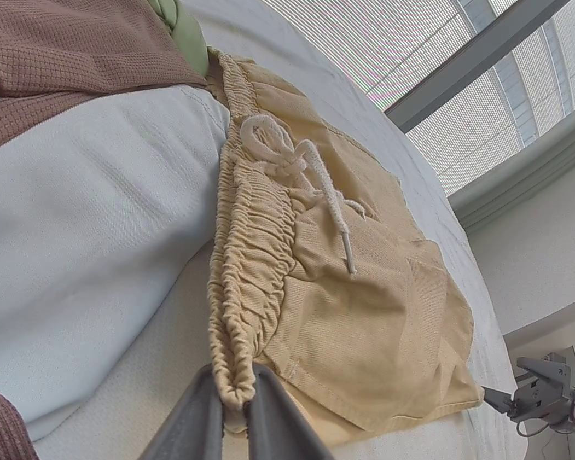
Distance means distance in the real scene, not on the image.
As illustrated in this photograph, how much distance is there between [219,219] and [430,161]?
1.76 m

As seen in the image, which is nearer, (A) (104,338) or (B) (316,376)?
(A) (104,338)

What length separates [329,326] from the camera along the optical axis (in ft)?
0.41

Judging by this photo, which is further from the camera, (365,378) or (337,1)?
(337,1)

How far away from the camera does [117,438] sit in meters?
0.09

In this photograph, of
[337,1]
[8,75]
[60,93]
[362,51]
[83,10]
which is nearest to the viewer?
[8,75]

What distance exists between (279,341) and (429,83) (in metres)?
1.62

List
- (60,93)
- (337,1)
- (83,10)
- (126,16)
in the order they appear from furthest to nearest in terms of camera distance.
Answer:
(337,1) > (126,16) > (83,10) > (60,93)

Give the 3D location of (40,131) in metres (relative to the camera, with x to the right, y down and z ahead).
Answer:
(-0.083, -0.034, 0.070)

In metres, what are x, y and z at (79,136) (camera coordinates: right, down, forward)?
(-0.076, -0.035, 0.084)

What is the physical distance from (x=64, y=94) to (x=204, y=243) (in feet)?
0.36

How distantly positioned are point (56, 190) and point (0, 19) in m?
0.09

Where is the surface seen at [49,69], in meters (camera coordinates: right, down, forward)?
(-0.090, -0.064, 0.076)

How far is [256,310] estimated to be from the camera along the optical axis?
0.10 m

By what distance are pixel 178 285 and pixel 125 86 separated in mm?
110

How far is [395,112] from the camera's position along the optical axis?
1.42 metres

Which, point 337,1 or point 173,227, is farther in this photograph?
point 337,1

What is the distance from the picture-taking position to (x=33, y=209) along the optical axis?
0.219 feet

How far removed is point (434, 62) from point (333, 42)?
547 millimetres

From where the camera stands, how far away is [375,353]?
5.17 inches

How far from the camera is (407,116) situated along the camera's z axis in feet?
4.52

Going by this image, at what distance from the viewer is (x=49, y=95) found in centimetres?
7.8

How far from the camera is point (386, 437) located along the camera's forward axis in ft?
0.69
